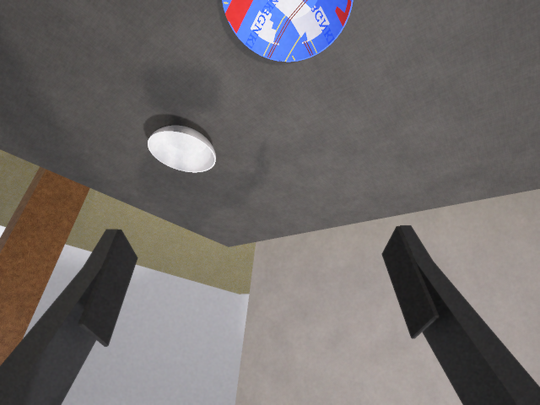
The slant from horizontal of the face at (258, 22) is 47°.
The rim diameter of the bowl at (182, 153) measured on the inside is 9.2cm.
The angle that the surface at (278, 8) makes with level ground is 0°.
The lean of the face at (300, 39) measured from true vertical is 43°.
